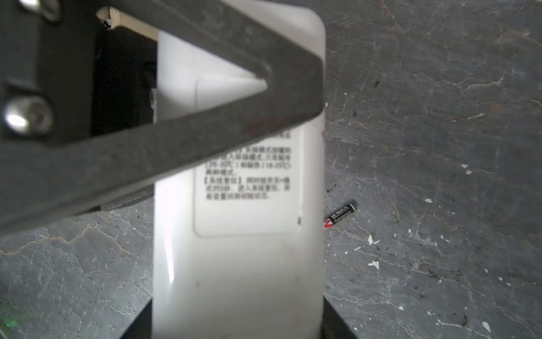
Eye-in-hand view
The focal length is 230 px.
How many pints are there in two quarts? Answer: There are four pints in two quarts.
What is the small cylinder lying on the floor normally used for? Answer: Powering small electronic devices
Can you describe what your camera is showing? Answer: A white plastic device with printed Chinese text on its back is held up close by a dark gripper, above a scuffed grey floor where a small battery lies.
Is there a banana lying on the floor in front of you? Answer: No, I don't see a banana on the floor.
By how much does the camera's distance to the surface at (502, 194) exceed its distance to the white oblong plastic remote control seen at (238, 262) (inches)? Answer: 8.6 inches.
how far apart the printed back panel seen at (248, 210) and the surface at (160, 317)
Measure in inches. Answer: 1.4 inches.
